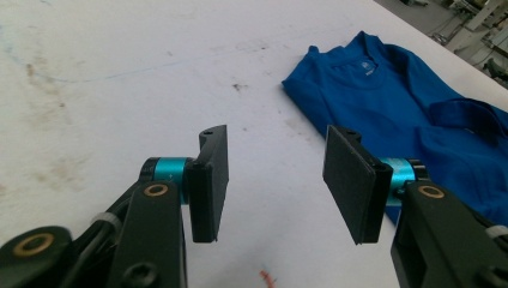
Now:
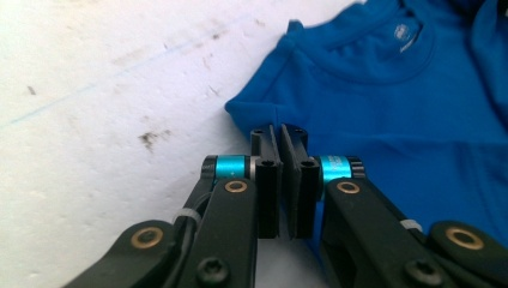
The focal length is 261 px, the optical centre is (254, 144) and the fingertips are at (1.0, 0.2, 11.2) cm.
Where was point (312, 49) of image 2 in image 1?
[322, 64]
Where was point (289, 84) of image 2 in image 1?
[312, 79]
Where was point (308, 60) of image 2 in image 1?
[322, 68]
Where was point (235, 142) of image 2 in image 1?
[284, 98]
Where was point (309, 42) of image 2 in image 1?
[321, 60]
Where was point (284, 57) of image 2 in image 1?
[309, 64]
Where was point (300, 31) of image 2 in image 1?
[317, 53]
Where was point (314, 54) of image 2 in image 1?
[324, 66]
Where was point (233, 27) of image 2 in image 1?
[271, 45]
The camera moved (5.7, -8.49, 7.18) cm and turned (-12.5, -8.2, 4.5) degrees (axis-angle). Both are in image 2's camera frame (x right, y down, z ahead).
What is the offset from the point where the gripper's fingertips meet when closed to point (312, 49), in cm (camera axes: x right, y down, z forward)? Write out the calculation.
Same point in image 1: (322, 64)
Lens distortion: small
Corrected for the turn = (322, 64) rotated by (12.5, 8.2, -4.5) degrees = (363, -18)
Disparity in y = -18 − 49 = -67 px
Pixels from centre = -18 − 144 = -162 px
Depth = (focal length × move down − pixels from centre × move ahead) / disparity = (261 × (-8.49) − (-162) × 7.18) / (-67) = (-2215.89 − (-1163.16)) / (-67) = -1052.73 / (-67) = 15.7 cm
Right of the camera = (x − centre x) × depth / focal length = (312 − 254) × 15.7 / 261 = 3.5 cm
Down from the camera = (y − centre y) × depth / focal length = (49 − 144) × 15.7 / 261 = -5.7 cm
Offset = (right, down, depth) − fingertips = (3.5, -5.7, 15.7) − (1.0, 0.2, 11.2) = (2.5, -5.9, 4.5) cm
Between the fingers? no
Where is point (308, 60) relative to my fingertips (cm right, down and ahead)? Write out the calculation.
Same point in image 1: (322, 68)
Lens distortion: small
Corrected for the turn = (322, 68) rotated by (12.5, 8.2, -4.5) degrees = (363, -13)
Disparity in y = -13 − 60 = -73 px
Pixels from centre = -13 − 144 = -157 px
Depth = (focal length × move down − pixels from centre × move ahead) / disparity = (261 × (-8.49) − (-157) × 7.18) / (-73) = (-2215.89 − (-1127.26)) / (-73) = -1088.63 / (-73) = 14.9 cm
Right of the camera = (x − centre x) × depth / focal length = (308 − 254) × 14.9 / 261 = 3.1 cm
Down from the camera = (y − centre y) × depth / focal length = (60 − 144) × 14.9 / 261 = -4.8 cm
Offset = (right, down, depth) − fingertips = (3.1, -4.8, 14.9) − (1.0, 0.2, 11.2) = (2.1, -5.0, 3.7) cm
Between the fingers? no
